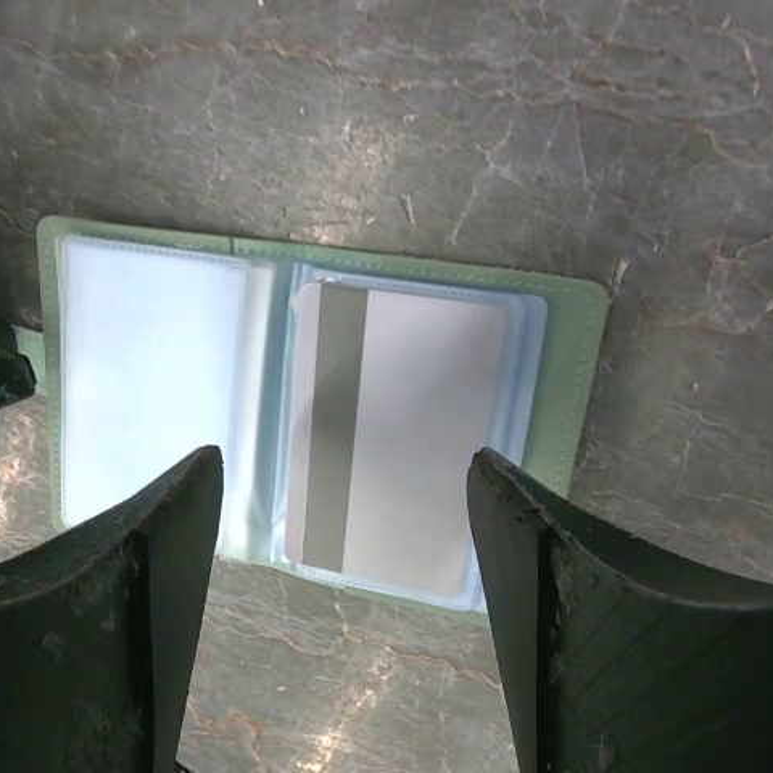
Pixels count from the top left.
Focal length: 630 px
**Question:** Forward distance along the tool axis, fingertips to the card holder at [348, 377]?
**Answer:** The card holder at [348, 377]: 3.7 centimeters.

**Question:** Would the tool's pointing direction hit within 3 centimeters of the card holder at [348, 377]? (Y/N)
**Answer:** Y

